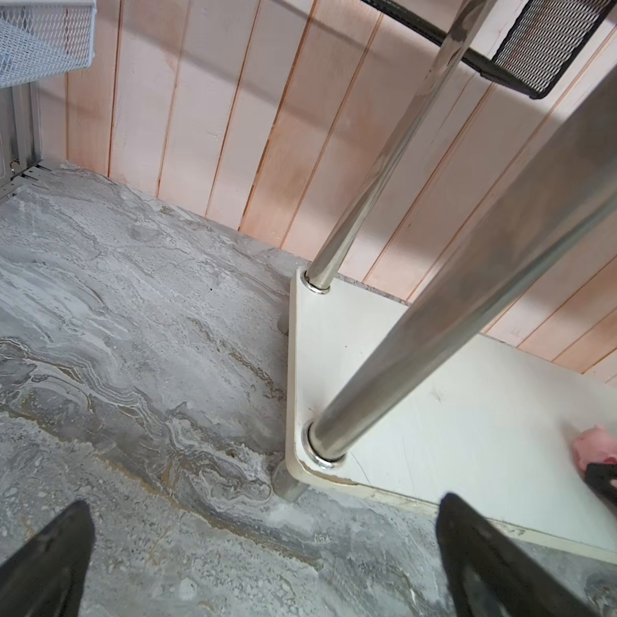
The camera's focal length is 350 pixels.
### What's the depth of the chrome leg @ [578, 185] in this frame? (Unit: millimeters) A rough figure will do.
Around 102 millimetres

### To point my fingers straight at the chrome leg @ [578, 185], up or down in my image?
Up

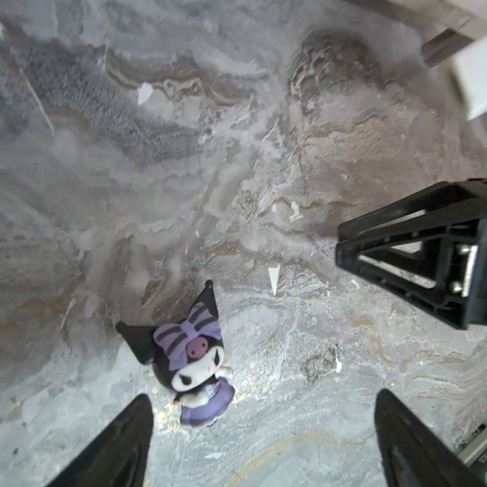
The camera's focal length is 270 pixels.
### What's the depth of the black-purple-white figurine @ [183, 350] in this frame? (Unit: millimeters) A rough figure will do.
Around 128 millimetres

